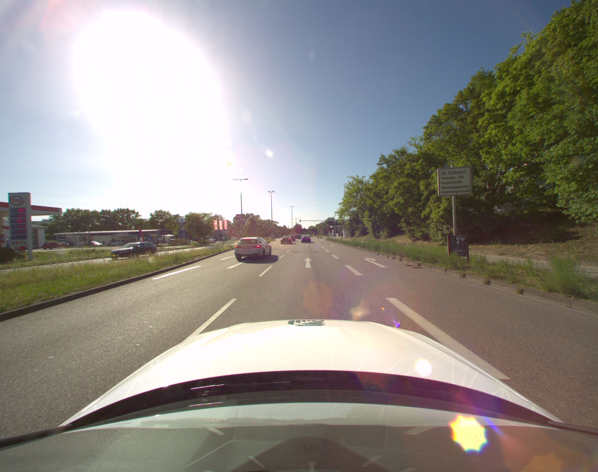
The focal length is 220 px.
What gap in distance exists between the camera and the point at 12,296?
490cm

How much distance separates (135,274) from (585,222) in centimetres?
1947

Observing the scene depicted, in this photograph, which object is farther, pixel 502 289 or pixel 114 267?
pixel 114 267

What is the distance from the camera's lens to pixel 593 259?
7.77m

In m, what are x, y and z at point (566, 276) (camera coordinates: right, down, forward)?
(5.68, 0.90, 4.83)

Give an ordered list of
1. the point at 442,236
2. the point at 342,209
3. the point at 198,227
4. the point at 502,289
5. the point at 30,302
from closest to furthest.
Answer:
the point at 30,302
the point at 502,289
the point at 442,236
the point at 342,209
the point at 198,227

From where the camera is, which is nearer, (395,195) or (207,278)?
(207,278)

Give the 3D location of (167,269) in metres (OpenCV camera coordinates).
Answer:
(-5.97, 1.53, 9.85)

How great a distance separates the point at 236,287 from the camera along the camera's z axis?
658 cm

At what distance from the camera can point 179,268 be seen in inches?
421

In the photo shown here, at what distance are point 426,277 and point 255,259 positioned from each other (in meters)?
9.66

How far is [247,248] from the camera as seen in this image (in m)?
13.5

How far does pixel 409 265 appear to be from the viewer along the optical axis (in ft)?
35.7

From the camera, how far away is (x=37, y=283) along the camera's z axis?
598cm

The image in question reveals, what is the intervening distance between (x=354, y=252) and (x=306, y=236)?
84.8ft

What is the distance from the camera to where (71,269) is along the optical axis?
7.91m

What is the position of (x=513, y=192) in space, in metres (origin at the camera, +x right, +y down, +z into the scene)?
(12.46, -2.45, 13.25)

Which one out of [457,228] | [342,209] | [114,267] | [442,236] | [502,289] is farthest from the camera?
[342,209]

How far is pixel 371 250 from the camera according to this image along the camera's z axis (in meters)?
18.8

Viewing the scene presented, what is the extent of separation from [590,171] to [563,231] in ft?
13.1

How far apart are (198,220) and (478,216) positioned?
58.8 metres

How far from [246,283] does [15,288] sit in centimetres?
499
